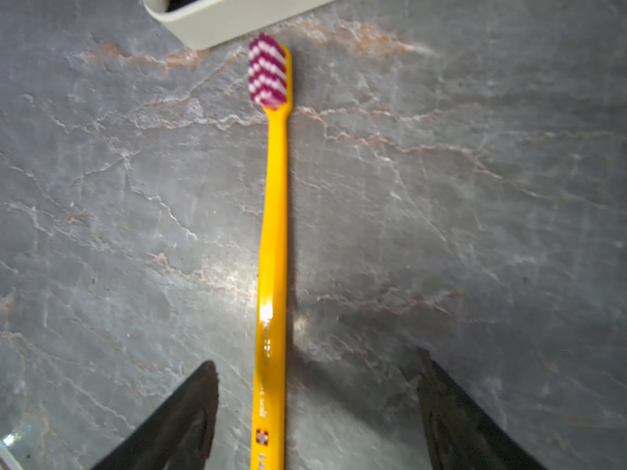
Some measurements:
How far is the spot at (140,225) from me, looking through this camera, in meters? Tell me briefly.
I'd say 0.136m.
Camera-wise, the spot at (161,387) or the spot at (564,61), which is closer? Tell me briefly.
The nearer one is the spot at (564,61).
How far from the camera would you say the spot at (99,185) is, in meters? Tell me briefly.
It's about 0.144m away.
